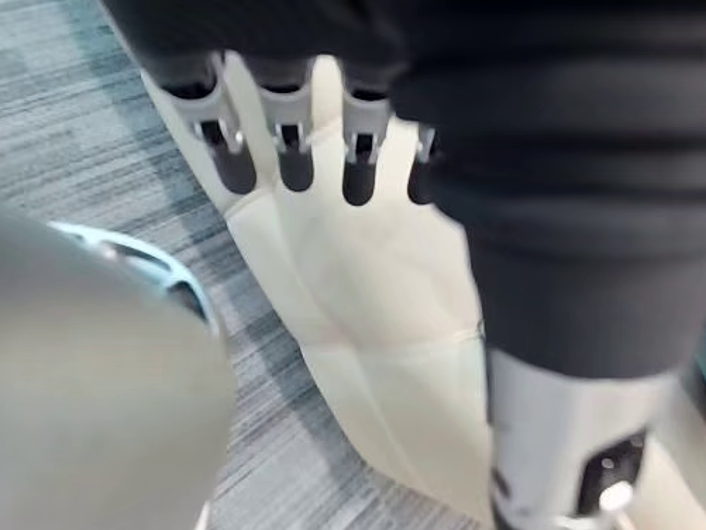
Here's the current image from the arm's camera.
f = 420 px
Query: How far into the scene is the spot at x=353, y=520, counting from the camera? In cm, please.
Result: Approximately 68.0 cm.
Query: How far into the scene is the spot at x=141, y=105, counting from the camera? In cm, please.
Result: Approximately 63.5 cm.
Query: How far into the scene is the spot at x=190, y=229, counting from the camera? In cm, please.
Result: Approximately 64.3 cm.
Query: How far into the scene is the spot at x=31, y=322, counting from the camera? In cm, please.
Result: Approximately 11.7 cm.
